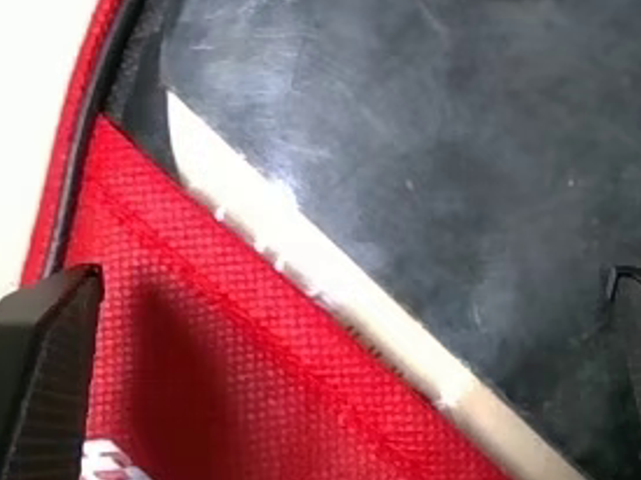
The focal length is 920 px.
Guess how far the point at [45, 94] is from the lens.
[1] 0.032 m
[2] 0.070 m
[3] 0.154 m
[4] 0.015 m
[3]
How far is it from the point at [332, 271] over to the point at [155, 206]?
[1] 0.030 m
[2] 0.017 m
[1]
What's the range from the camera to the point at [332, 271]?
[1] 0.210 m
[2] 0.149 m
[2]
If I drew a straight line from the point at [483, 143] to the point at [404, 301], how long would it be?
[1] 0.014 m
[2] 0.028 m
[2]
Need depth of the point at [187, 350] from the camera.
[1] 0.588 m
[2] 0.074 m
[3] 0.147 m
[4] 0.294 m
[3]
The point at [322, 273] is how far from the point at [45, 94]?
[1] 0.025 m
[2] 0.055 m
[2]
